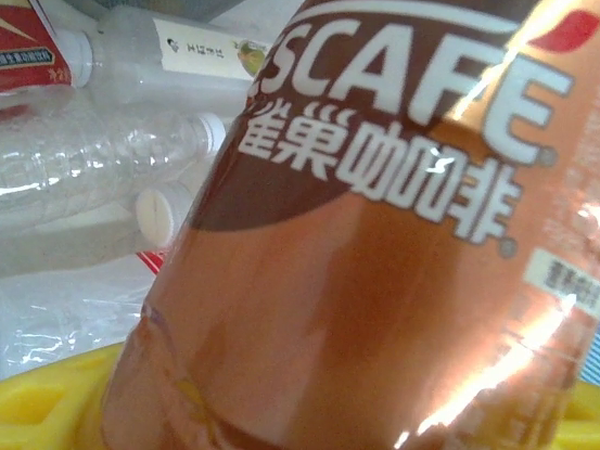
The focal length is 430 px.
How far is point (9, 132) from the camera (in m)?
0.199
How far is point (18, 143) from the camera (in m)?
0.201
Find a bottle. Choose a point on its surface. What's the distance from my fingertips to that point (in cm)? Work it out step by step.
Where the fingertips would meet: at (279, 365), depth: about 9.3 cm
Bottle: at (145, 55), depth: about 24.7 cm
Ahead = object depth - fingertip depth = 24.7 - 9.3 = 15.4 cm
Right of the fingertips: about -7.6 cm
Down from the fingertips: about -12.2 cm
Distance = sqrt(ahead^2 + right^2 + down^2) = sqrt(15.4^2 + (-7.6)^2 + (-12.2)^2) = 21.1 cm
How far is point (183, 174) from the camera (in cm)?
28.2
